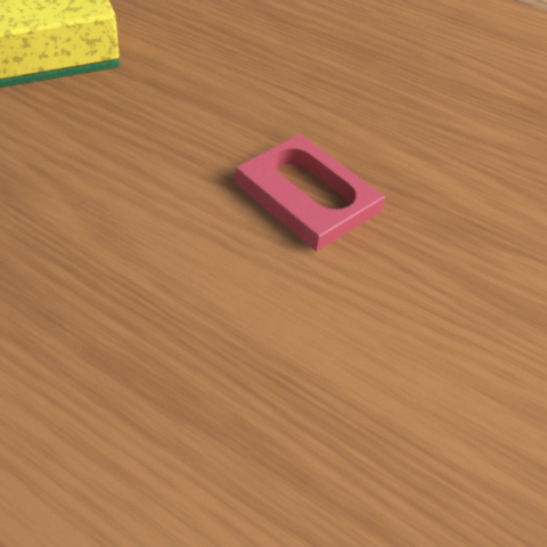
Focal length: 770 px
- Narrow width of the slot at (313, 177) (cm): 2.5 cm
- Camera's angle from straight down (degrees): 41 degrees
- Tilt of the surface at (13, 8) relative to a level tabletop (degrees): 0 degrees
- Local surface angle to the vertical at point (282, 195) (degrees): 89 degrees
